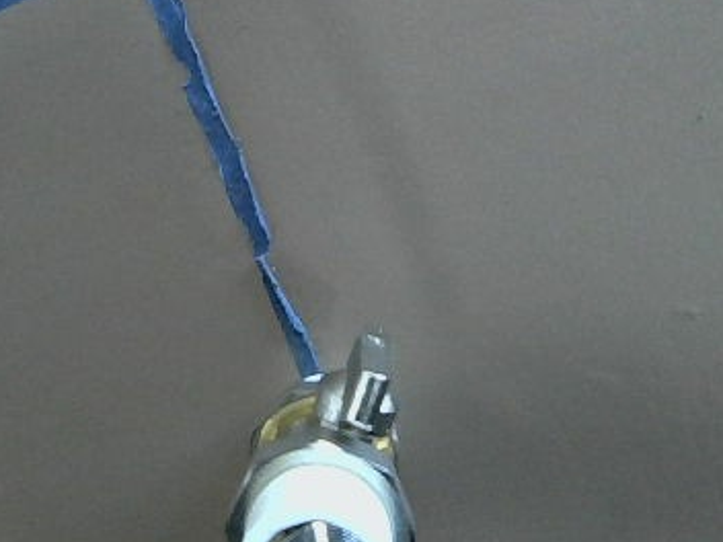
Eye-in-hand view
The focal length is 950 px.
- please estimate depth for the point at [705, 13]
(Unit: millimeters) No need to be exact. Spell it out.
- two hundred seventy-six millimetres
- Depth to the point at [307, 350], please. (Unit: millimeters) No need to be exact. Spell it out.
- two hundred ninety-four millimetres
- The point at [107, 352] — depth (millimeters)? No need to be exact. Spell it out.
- two hundred ninety-five millimetres
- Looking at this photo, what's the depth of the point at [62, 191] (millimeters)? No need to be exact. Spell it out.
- two hundred eighty-seven millimetres
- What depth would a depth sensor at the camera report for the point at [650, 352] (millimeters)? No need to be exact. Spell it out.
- two hundred ninety-two millimetres
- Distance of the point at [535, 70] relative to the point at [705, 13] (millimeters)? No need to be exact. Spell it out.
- forty-nine millimetres
